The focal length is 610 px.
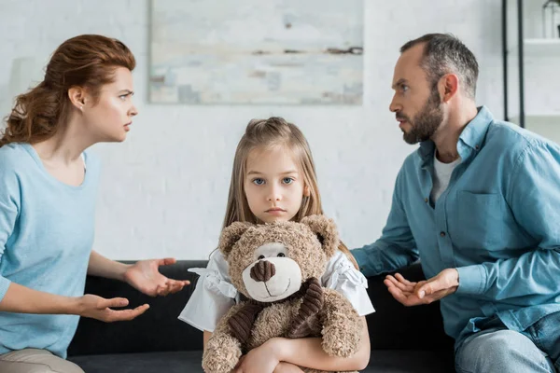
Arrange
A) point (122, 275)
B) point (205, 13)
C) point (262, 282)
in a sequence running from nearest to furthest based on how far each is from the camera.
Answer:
1. point (262, 282)
2. point (122, 275)
3. point (205, 13)

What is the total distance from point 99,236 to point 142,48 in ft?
3.49

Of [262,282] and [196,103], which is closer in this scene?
[262,282]

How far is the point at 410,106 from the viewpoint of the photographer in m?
2.02

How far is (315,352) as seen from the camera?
1.37 m

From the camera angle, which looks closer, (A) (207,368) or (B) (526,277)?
(A) (207,368)

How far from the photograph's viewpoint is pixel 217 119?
3357mm

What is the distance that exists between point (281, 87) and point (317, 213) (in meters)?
1.85

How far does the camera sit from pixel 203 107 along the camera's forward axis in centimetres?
336

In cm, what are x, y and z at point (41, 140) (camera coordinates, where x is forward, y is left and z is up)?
(178, 70, 13)

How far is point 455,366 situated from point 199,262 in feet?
2.79

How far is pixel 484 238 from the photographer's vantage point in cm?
179

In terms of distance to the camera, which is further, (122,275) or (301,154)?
(122,275)

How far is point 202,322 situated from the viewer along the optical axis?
4.82ft

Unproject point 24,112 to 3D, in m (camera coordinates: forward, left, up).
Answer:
(1.80, 0.75, 0.22)

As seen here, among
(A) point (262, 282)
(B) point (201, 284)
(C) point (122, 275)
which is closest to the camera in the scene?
(A) point (262, 282)

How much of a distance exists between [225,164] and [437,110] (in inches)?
63.6

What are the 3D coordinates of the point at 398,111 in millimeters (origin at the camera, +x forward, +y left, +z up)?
(2062, -399, 254)

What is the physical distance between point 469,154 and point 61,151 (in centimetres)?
123

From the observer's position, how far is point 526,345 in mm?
1604

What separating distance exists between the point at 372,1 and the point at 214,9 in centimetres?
88

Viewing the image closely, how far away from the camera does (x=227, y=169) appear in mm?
3361

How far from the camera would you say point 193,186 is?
132 inches
